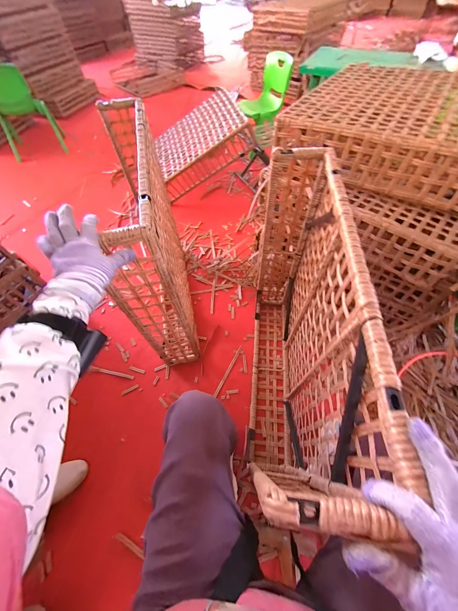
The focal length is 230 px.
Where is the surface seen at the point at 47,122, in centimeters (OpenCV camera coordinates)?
(-142.9, -144.6, 178.4)

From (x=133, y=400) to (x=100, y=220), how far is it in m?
1.377

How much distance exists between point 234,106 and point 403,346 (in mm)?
1545

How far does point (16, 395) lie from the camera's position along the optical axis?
208 millimetres

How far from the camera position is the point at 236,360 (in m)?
0.893

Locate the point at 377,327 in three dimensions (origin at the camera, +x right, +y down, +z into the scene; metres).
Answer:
(0.175, 0.026, 0.268)

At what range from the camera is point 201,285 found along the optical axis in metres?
1.097

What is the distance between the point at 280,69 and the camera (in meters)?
1.532

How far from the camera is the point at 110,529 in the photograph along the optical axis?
65.2cm

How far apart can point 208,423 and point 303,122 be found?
78.9cm

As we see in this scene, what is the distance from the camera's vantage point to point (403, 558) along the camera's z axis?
6.56 inches

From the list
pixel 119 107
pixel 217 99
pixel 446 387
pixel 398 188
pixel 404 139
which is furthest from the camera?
pixel 217 99

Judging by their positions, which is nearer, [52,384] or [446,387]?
[52,384]

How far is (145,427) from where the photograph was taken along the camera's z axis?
0.790 metres

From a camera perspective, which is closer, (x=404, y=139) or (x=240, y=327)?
(x=404, y=139)

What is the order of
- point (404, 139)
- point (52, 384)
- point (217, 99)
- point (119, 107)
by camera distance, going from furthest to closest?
1. point (217, 99)
2. point (119, 107)
3. point (404, 139)
4. point (52, 384)

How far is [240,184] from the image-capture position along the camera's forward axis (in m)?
1.591

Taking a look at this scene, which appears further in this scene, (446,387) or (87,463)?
(446,387)

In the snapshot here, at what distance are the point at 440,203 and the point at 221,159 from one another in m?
1.098

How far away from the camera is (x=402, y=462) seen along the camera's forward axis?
7.83 inches

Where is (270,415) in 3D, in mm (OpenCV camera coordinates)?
(146, 385, 789)

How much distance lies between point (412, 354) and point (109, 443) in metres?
1.156

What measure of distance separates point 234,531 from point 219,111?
1.843 m
